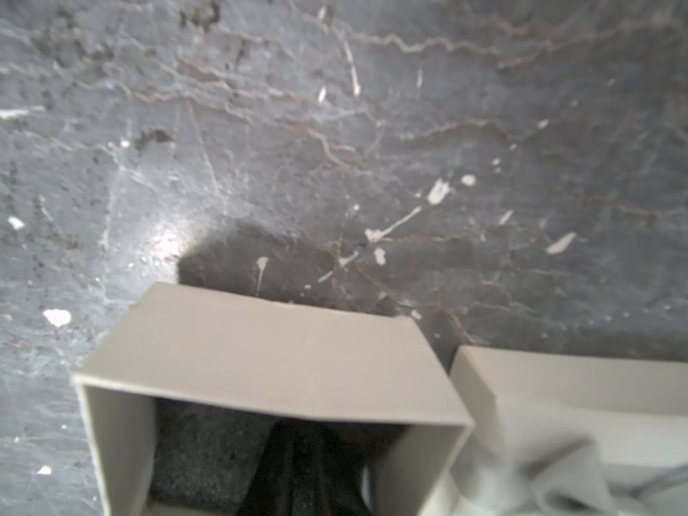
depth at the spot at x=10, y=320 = 7.4cm
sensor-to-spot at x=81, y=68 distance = 5.6cm
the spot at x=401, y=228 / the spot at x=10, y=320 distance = 11.8cm
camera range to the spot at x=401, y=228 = 7.8cm
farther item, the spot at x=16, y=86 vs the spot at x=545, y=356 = the spot at x=545, y=356
